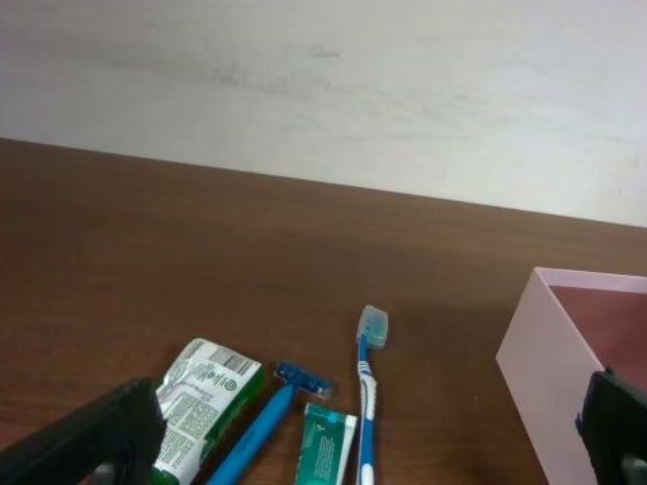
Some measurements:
Would a robot that believes the toothpaste tube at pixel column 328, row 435 is further right than the green packet at pixel column 214, row 377 in this view be mistaken? -> no
Sliding the green packet at pixel column 214, row 377 straight sideways in the image until it meets the toothpaste tube, which direction would it travel: left or right? -> right
